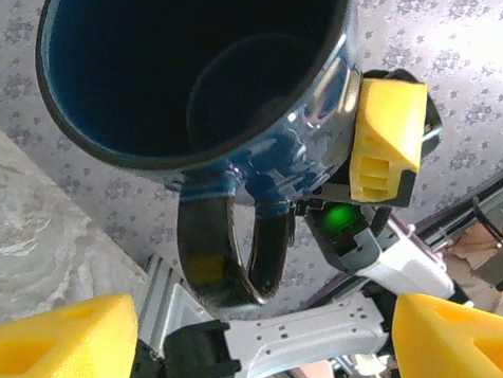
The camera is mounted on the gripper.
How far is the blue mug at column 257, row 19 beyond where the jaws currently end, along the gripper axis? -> 11.0 cm.
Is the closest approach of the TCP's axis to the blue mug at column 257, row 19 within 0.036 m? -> Nope.
